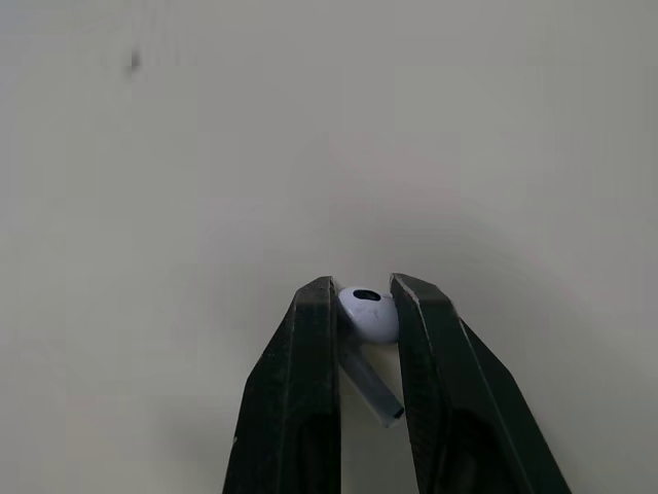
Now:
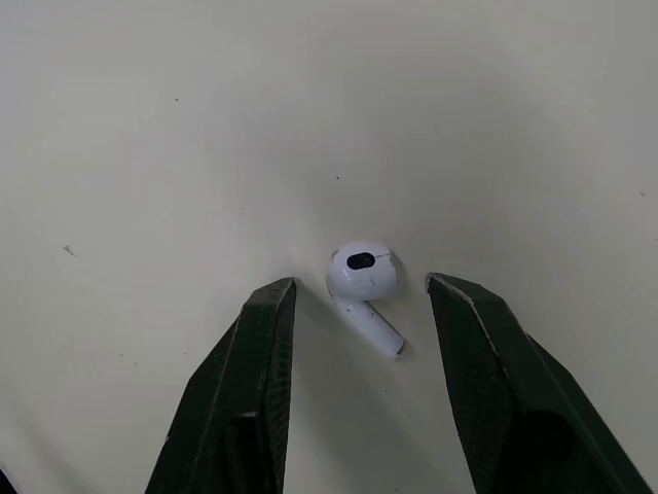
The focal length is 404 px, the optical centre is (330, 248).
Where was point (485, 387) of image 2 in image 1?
on the gripper
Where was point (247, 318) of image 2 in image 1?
on the gripper
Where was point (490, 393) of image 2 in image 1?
on the gripper
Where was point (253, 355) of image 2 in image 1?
on the gripper
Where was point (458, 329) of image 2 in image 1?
on the gripper
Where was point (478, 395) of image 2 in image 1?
on the gripper
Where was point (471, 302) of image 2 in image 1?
on the gripper
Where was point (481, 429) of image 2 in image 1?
on the gripper
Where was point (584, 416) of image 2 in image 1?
on the gripper
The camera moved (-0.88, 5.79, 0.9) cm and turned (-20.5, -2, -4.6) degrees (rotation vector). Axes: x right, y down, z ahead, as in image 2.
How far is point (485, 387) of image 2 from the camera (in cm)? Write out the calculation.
Match in image 1: it moves with the camera, so can't triangulate
Depth ≈ 6.8 cm
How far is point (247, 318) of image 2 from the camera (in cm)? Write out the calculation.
Match in image 1: it moves with the camera, so can't triangulate
Depth ≈ 7.5 cm
